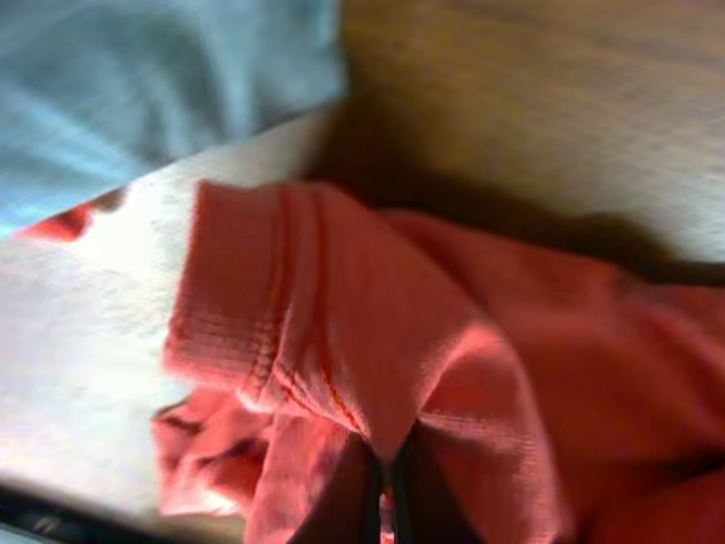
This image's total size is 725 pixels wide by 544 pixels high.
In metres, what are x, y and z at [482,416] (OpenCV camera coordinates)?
(0.025, 0.030, 0.100)

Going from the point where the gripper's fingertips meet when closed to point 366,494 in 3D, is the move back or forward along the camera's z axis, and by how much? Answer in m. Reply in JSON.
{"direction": "back", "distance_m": 0.029}

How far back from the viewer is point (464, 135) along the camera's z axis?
0.106 metres

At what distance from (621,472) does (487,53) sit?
0.110m

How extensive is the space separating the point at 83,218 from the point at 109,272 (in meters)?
0.026

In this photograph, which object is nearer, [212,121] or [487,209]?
[212,121]

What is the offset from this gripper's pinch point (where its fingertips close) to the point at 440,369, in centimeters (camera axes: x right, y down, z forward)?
(1.0, -1.5, 0.0)

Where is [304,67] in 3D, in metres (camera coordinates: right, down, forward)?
(-0.010, -0.037, 0.090)

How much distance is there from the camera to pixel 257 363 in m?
0.092

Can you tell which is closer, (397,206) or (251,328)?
(251,328)

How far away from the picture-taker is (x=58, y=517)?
0.302 m

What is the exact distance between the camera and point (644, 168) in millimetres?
100

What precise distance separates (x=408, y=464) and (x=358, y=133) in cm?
7.3

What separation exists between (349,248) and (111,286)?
10.8 cm

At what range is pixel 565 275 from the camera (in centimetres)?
11.1

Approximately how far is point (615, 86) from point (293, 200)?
0.220 feet

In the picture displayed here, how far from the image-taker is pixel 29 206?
0.088m

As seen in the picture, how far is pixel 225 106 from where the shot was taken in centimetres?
8.8

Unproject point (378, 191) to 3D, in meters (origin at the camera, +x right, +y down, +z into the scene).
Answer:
(0.004, -0.020, 0.120)

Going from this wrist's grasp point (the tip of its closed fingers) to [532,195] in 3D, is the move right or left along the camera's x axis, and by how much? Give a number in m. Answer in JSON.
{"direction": "right", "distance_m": 0.034}

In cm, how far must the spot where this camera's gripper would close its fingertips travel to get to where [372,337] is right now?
2.2

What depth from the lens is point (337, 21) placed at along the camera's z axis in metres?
0.099

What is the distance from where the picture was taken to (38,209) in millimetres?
90

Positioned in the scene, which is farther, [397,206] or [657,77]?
[397,206]
